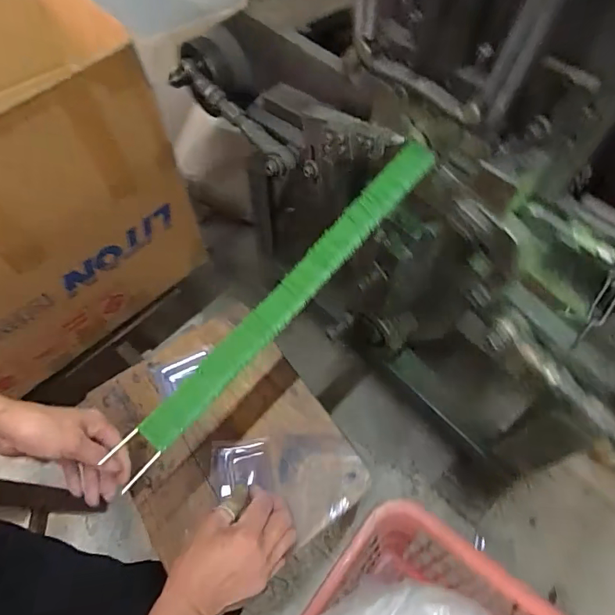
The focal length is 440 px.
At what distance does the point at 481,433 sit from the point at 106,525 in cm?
79.2

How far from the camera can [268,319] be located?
0.428 metres

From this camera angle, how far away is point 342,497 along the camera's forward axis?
1.734 feet

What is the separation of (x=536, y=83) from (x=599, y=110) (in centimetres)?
5.6

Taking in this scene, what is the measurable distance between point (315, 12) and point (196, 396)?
23.28 inches

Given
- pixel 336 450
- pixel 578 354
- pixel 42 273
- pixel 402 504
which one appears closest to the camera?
pixel 578 354

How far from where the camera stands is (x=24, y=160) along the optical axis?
0.546 meters

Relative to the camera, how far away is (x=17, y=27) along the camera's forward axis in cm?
70.5

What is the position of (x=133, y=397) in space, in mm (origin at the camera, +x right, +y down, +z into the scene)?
(-232, 120, 594)

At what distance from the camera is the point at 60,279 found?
699 millimetres

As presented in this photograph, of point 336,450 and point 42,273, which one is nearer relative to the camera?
point 336,450

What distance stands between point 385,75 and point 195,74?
1.297 ft

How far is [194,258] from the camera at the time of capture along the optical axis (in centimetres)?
89.5

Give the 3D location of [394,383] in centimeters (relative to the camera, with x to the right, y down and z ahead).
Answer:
(20.7, 18.1, 106.0)

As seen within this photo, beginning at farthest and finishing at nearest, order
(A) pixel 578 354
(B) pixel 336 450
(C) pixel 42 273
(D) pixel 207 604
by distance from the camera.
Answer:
(C) pixel 42 273, (B) pixel 336 450, (A) pixel 578 354, (D) pixel 207 604

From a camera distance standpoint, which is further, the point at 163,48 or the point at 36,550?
the point at 163,48

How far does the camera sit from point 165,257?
83.8cm

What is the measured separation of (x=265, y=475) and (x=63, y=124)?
19.60 inches

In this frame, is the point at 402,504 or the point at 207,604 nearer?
the point at 207,604

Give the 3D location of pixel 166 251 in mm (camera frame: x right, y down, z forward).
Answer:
(-264, -104, 830)

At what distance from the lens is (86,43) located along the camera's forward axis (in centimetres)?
72.9

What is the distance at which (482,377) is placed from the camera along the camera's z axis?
113.6cm

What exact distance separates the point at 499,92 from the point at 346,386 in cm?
82.3
